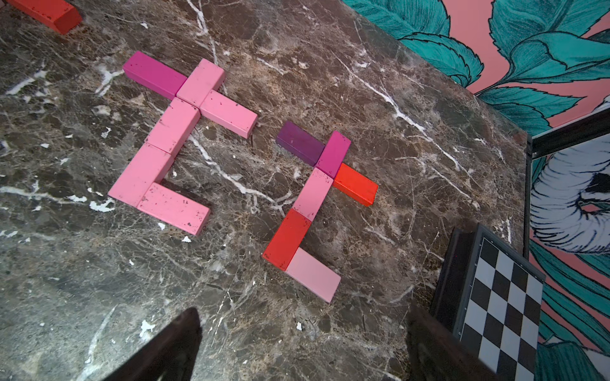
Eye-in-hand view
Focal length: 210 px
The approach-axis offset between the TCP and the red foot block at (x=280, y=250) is one hundred twenty-five millimetres.
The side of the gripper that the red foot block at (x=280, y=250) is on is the left.
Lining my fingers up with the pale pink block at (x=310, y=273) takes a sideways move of seven millimetres to the right.
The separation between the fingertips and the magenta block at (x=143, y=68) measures three hundred millimetres.
